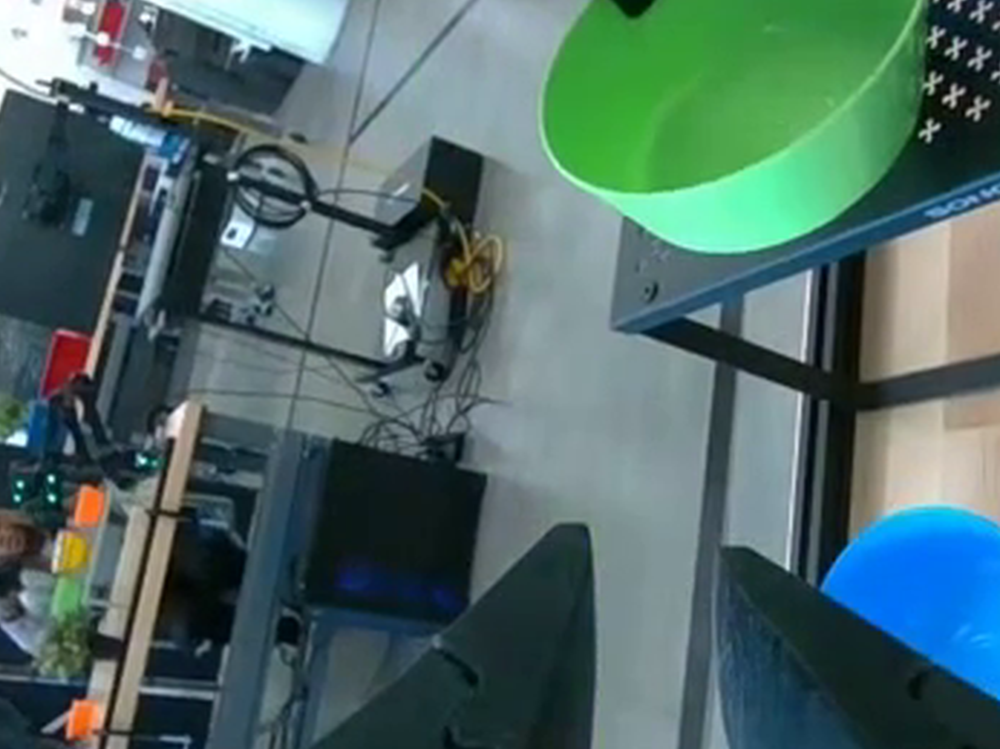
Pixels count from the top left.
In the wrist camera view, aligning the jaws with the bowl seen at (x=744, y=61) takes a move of 0.049 m right and 0.062 m up.
